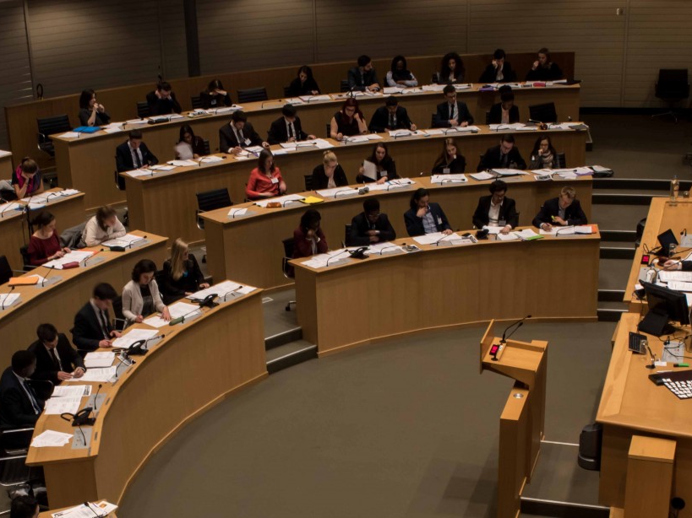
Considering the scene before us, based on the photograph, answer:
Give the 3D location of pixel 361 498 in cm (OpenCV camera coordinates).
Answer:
(11, 181, 760)

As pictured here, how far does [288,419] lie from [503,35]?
40.7ft

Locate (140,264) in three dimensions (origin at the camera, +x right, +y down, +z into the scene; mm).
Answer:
(-1798, 48, 8678)

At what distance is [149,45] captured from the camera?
17846 millimetres

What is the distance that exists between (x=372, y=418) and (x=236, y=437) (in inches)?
47.6

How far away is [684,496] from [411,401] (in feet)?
10.4

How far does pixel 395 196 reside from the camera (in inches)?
467

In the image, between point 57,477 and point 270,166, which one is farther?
point 270,166

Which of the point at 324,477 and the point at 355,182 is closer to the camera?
the point at 324,477

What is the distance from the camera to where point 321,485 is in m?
7.78

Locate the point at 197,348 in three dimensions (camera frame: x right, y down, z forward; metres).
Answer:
(-1.30, 0.78, 8.72)

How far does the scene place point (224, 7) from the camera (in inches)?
730

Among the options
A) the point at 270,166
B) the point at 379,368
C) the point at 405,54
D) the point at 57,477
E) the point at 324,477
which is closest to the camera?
the point at 57,477

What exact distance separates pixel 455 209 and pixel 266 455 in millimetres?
4888

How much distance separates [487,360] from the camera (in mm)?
7464

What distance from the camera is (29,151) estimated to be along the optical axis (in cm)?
1524

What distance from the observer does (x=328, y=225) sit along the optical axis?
11.6m

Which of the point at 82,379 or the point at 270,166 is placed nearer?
the point at 82,379

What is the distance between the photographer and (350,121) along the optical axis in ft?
45.5

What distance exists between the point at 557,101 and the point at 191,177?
632 centimetres

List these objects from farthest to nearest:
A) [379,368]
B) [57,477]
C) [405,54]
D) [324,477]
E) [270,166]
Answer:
[405,54] → [270,166] → [379,368] → [324,477] → [57,477]

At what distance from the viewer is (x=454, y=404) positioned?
29.7ft

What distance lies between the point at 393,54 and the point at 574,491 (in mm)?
13528
